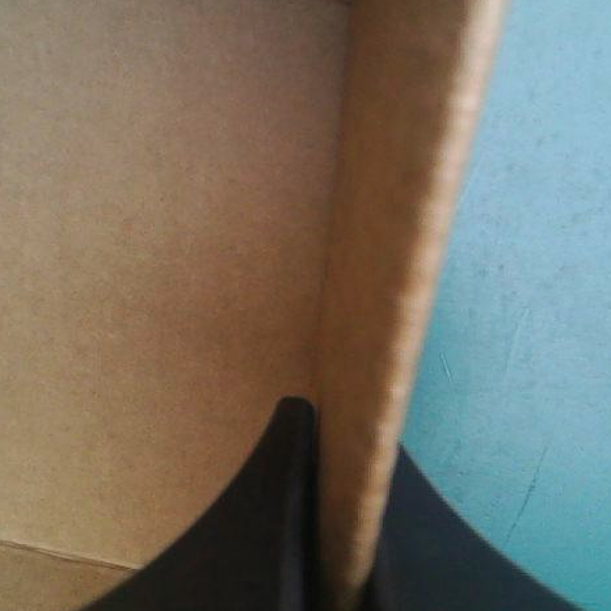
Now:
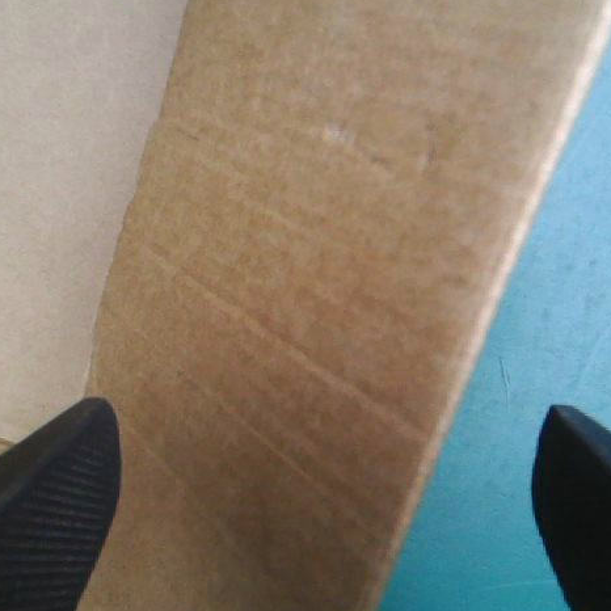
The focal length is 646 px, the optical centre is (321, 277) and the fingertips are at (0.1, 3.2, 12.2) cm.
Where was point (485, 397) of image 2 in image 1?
[433, 390]
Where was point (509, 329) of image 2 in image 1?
[443, 330]
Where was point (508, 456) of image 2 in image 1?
[459, 438]
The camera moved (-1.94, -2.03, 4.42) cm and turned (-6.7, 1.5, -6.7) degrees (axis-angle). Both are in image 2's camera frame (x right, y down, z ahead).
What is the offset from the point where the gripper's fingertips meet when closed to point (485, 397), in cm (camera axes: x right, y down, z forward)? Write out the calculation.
In image 1: (433, 390)
Lens distortion: small
Corrected for the turn = (433, 390) rotated by (6.7, -1.5, 6.7) degrees = (405, 324)
Shift in x = 405 − 485 = -80 px
Pixels from centre = 405 − 321 = 84 px
Depth = (focal length × move right − pixels from centre × move ahead) / shift = (646 × (-1.94) − 84 × 4.42) / (-80) = (-1253.24 − 371.28) / (-80) = -1624.52 / (-80) = 20.3 cm
Right of the camera = (x − centre x) × depth / focal length = (485 − 321) × 20.3 / 646 = 5.2 cm
Down from the camera = (y − centre y) × depth / focal length = (397 − 277) × 20.3 / 646 = 3.8 cm
From the fingertips = (right, down, depth) − fingertips = (5.2, 3.8, 20.3) − (0.1, 3.2, 12.2) = (5.1, 0.6, 8.1) cm
Between the fingers? no
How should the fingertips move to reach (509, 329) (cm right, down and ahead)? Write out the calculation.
In image 1: (443, 330)
Lens distortion: small
Corrected for the turn = (443, 330) rotated by (6.7, -1.5, 6.7) degrees = (423, 267)
Shift in x = 423 − 509 = -86 px
Pixels from centre = 423 − 321 = 102 px
Depth = (focal length × move right − pixels from centre × move ahead) / shift = (646 × (-1.94) − 102 × 4.42) / (-86) = (-1253.24 − 450.84) / (-86) = -1704.08 / (-86) = 19.8 cm
Right of the camera = (x − centre x) × depth / focal length = (509 − 321) × 19.8 / 646 = 5.8 cm
Down from the camera = (y − centre y) × depth / focal length = (329 − 277) × 19.8 / 646 = 1.6 cm
From the fingertips = (right, down, depth) − fingertips = (5.8, 1.6, 19.8) − (0.1, 3.2, 12.2) = (5.7, -1.6, 7.6) cm
Between the fingers? no
